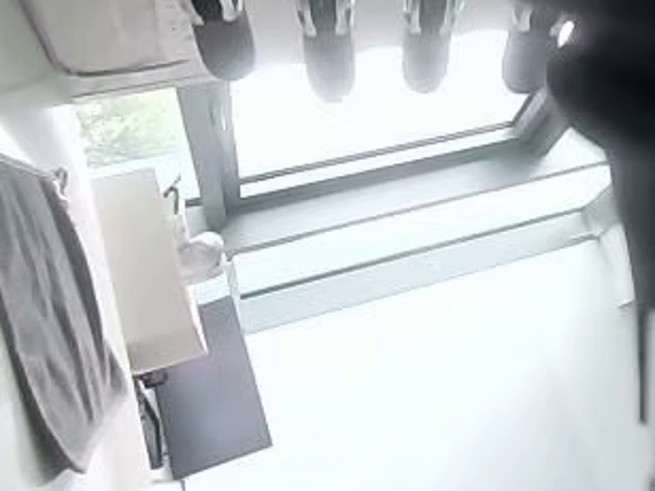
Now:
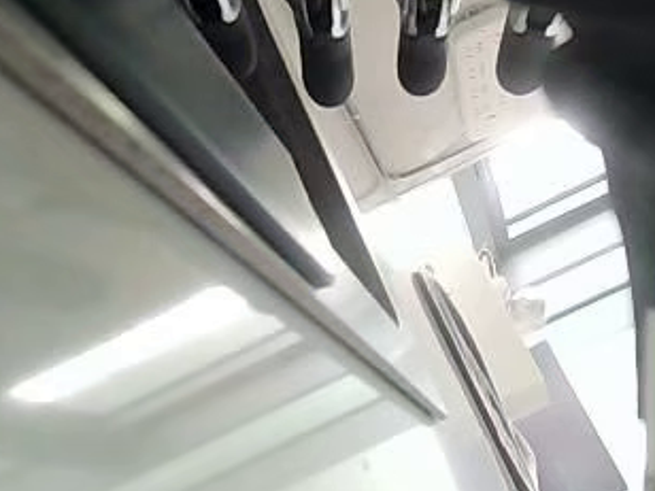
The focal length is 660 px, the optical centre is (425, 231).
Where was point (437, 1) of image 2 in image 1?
on the gripper
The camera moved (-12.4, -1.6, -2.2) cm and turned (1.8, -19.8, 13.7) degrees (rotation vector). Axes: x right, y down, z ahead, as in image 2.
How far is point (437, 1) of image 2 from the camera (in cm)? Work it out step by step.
In image 1: it moves with the camera, so can't triangulate
Depth: about 15.6 cm
